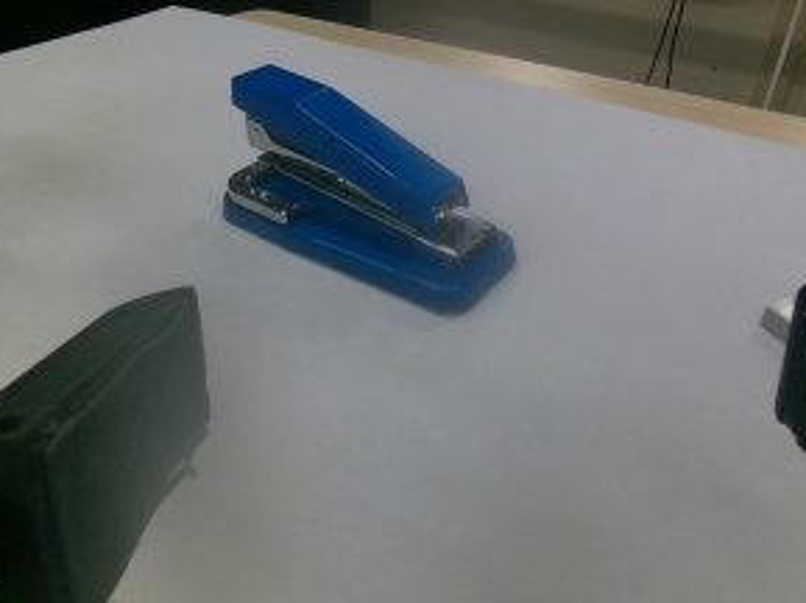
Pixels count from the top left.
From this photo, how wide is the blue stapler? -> 5.9 cm
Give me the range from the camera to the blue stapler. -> 25.0 cm
